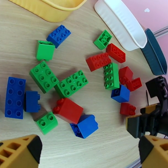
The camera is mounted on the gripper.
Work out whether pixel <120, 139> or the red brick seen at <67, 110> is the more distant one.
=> Pixel <120, 139>.
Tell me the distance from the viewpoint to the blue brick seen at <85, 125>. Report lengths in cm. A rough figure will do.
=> 20 centimetres.
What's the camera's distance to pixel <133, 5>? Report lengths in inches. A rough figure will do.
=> 18 inches.
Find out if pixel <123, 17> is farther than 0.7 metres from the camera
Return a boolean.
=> False
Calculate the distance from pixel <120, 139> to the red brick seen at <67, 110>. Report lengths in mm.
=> 193 millimetres.
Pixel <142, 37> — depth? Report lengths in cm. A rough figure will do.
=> 41 centimetres.
